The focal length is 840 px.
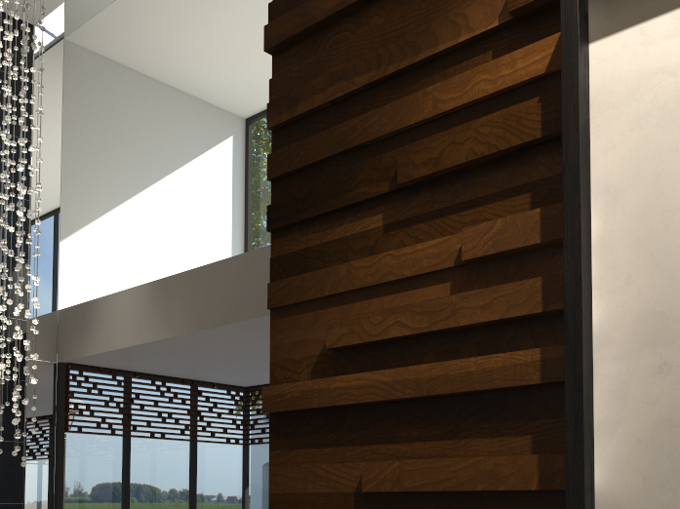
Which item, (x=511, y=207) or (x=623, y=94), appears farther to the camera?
(x=511, y=207)

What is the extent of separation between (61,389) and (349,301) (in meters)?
6.97

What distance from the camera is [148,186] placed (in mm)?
9121

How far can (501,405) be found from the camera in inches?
45.4

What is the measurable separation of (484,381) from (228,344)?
5957 mm

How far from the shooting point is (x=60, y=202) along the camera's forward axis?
27.2 ft

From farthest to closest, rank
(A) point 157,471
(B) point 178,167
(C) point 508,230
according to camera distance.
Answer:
(B) point 178,167, (A) point 157,471, (C) point 508,230

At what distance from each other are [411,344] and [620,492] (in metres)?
0.41

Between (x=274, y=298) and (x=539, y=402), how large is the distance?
56 cm

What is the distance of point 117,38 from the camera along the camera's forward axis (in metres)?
8.77

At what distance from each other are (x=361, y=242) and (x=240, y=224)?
8662 millimetres

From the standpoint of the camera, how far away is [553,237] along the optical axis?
1.14 meters

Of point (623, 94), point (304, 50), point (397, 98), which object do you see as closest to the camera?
point (623, 94)

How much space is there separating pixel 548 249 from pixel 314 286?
0.43 m

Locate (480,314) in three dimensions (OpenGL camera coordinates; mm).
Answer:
(195, -83, -1186)

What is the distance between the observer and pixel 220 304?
20.8 ft

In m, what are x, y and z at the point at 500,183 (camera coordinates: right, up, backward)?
(0.22, 0.09, -1.25)

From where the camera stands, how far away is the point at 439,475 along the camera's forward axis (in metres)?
1.18

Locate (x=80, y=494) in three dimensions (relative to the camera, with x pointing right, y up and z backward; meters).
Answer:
(-2.47, -2.23, -7.68)

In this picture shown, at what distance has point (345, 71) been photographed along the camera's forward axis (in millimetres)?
1493

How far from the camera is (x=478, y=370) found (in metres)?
1.17

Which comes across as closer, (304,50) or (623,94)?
(623,94)

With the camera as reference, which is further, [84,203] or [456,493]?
[84,203]
